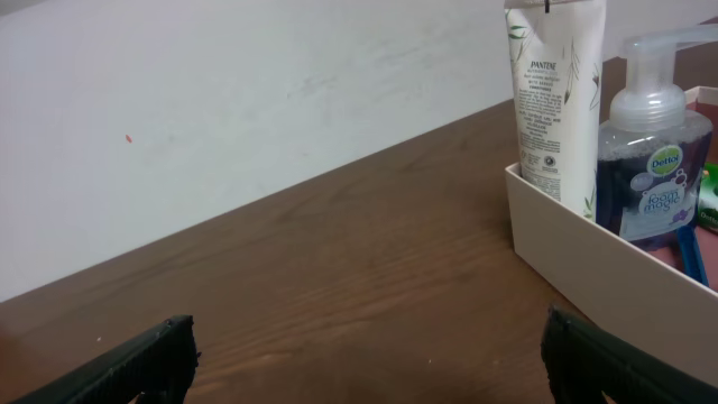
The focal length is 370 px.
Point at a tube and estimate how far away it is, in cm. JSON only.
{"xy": [554, 27], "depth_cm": 21.4}
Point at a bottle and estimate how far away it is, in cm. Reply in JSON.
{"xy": [654, 135], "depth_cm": 24.6}
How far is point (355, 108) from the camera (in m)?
0.59
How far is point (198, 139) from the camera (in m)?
0.56
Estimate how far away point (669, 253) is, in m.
0.29
